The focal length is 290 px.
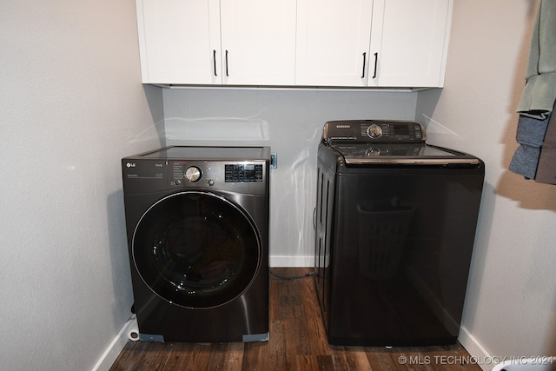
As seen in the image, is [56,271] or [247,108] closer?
[56,271]

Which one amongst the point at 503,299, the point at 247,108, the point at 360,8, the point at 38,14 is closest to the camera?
the point at 38,14

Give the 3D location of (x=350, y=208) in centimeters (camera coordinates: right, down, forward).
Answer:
(32, 10, 130)

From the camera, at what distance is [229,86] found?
2006mm

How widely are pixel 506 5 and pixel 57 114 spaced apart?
1.86 meters

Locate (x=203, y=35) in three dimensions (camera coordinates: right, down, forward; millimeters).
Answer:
(-408, -826, 1616)

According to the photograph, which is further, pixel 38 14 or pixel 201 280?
pixel 201 280

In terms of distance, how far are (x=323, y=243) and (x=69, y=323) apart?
3.95ft

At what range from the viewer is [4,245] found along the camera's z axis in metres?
0.88

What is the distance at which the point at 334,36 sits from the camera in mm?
1635

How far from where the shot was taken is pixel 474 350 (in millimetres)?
1439

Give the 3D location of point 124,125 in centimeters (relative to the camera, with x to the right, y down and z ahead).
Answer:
(-80, -31, 153)

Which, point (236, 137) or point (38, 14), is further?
point (236, 137)

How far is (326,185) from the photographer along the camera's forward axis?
1574mm

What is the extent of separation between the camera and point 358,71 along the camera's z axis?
1680 millimetres

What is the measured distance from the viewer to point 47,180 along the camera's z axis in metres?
1.04

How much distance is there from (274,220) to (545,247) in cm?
155

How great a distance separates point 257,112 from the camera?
2.08 m

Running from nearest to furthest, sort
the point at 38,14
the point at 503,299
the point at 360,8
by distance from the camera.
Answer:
the point at 38,14, the point at 503,299, the point at 360,8

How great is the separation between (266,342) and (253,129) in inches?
53.4

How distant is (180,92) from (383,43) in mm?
1340

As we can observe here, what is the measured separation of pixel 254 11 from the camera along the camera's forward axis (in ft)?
5.24

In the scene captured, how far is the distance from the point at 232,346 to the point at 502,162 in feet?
5.13
